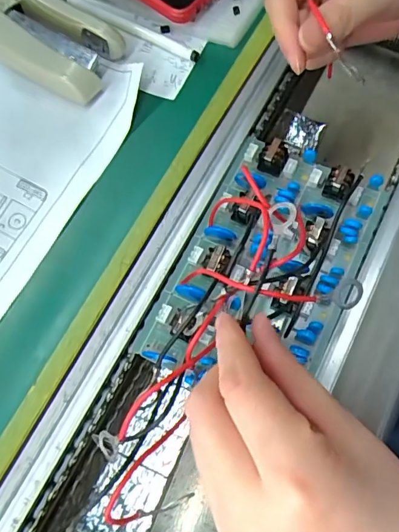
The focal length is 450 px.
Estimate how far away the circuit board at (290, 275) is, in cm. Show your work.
Edges: (292, 147), (171, 370)
Physical span ≈ 15.1 cm
Span in pixels = √((292 - 171)² + (370 - 147)²) = 254 px
Depth = focal length · physical span / span in pixels = 450 · 15.1 / 254 = 26.8 cm
